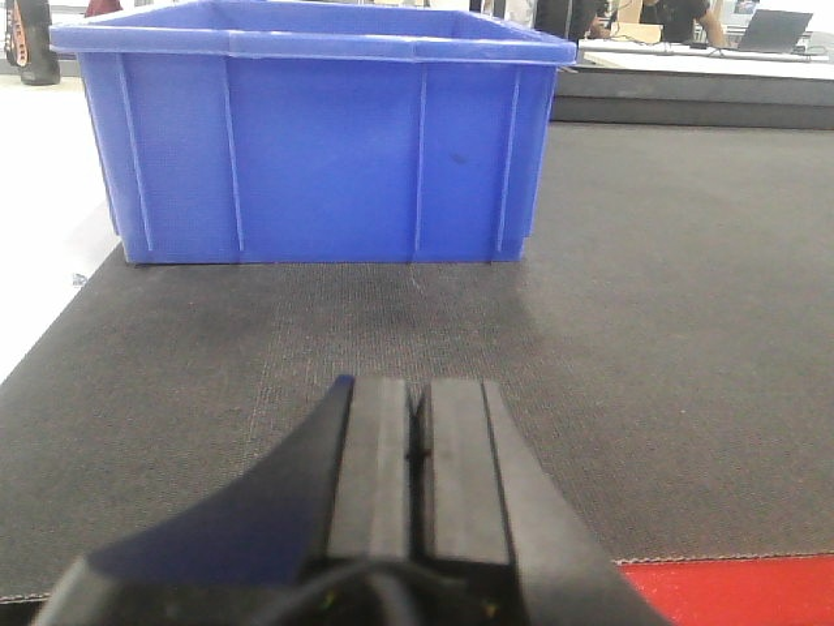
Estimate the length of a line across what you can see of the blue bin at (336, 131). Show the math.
Real size ≈ 31.3 cm
Edges: (95, 131), (545, 131)
Size in the image = 545 − 95 = 450 px
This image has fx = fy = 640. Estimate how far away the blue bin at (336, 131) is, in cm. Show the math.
Depth = focal length × real size ÷ size in the image = 640 × 31.3 ÷ 450 = 44.5 cm
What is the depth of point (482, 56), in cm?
43.9
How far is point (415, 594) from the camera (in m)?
0.065
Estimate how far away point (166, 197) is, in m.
0.461
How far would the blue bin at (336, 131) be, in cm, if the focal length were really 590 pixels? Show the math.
Depth = focal length × real size ÷ size in the image = 590 × 31.3 ÷ 450 = 41.0 cm
